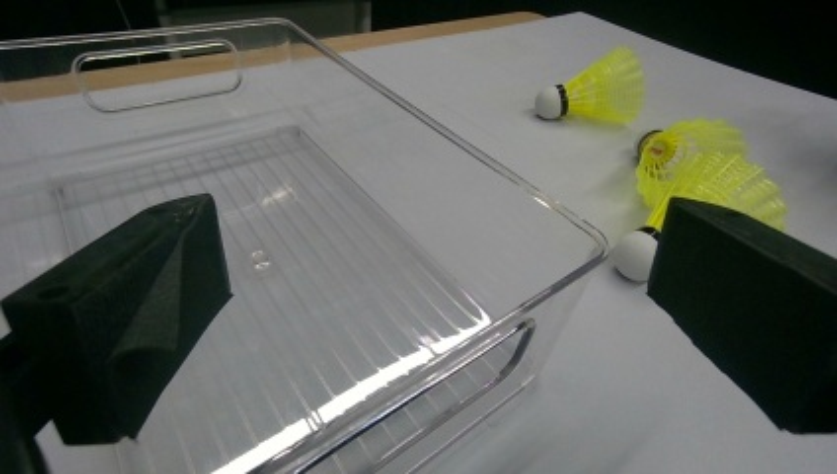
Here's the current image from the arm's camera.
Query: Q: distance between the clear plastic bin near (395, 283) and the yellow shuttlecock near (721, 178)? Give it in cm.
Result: 18.8 cm
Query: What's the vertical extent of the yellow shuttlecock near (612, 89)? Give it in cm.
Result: 5.5 cm
